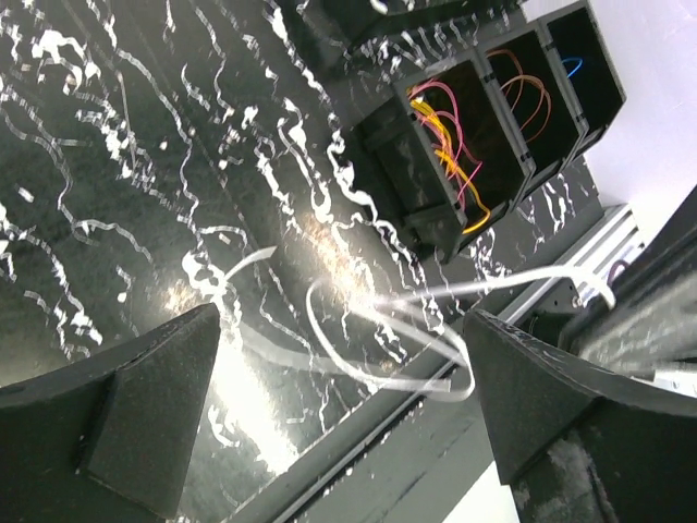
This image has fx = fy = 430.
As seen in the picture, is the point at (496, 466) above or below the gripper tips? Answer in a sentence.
In the picture, the point at (496, 466) is below the gripper tips.
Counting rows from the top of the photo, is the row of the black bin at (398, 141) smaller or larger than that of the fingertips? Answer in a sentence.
The row number is smaller for the black bin at (398, 141).
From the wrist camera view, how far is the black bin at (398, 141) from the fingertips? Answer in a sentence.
From the end effector fingertips to the black bin at (398, 141) it is 29.3 cm.
